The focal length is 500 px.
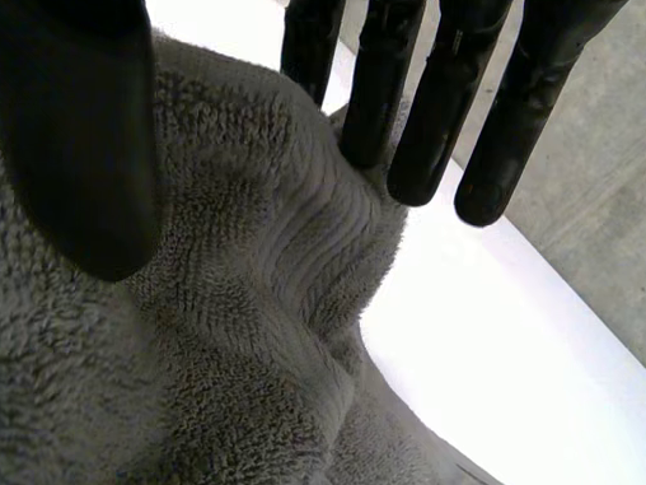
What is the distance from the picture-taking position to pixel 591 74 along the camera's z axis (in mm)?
605

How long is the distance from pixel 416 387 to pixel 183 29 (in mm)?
380

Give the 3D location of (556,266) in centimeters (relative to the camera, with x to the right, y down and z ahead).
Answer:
(28.7, 3.0, 62.0)

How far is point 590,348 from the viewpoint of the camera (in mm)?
489

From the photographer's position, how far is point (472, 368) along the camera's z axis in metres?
0.329

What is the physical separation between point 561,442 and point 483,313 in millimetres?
106

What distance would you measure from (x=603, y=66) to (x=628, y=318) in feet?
0.974

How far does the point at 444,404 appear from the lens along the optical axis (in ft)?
0.946

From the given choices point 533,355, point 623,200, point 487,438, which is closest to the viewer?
point 487,438

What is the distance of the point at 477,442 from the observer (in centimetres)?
28.2

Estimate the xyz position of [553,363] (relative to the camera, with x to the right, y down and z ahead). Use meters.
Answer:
(0.188, 0.099, 0.410)

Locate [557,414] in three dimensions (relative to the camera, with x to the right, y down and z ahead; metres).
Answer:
(0.164, 0.120, 0.351)

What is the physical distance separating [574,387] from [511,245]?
0.714 ft

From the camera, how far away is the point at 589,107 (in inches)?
23.83

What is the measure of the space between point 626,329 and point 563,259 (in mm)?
103

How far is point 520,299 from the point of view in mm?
468

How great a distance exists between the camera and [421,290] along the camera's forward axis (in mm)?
361

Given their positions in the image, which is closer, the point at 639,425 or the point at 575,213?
the point at 639,425

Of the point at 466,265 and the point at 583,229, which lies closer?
the point at 466,265

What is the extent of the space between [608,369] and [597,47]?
15.01 inches

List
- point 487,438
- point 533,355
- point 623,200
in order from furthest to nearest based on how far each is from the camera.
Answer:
point 623,200
point 533,355
point 487,438

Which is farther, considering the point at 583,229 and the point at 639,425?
the point at 583,229

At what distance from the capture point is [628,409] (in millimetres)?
433
